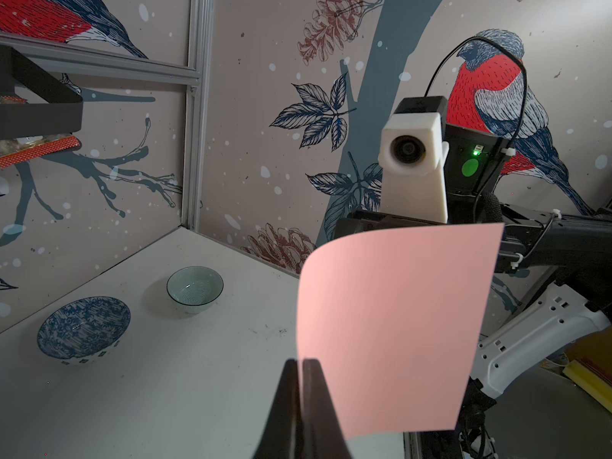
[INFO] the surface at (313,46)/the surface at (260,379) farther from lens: The surface at (313,46)
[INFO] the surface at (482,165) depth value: 238 mm
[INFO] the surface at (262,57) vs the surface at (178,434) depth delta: 237 mm
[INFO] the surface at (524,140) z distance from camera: 558 mm
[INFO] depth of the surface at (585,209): 578 mm
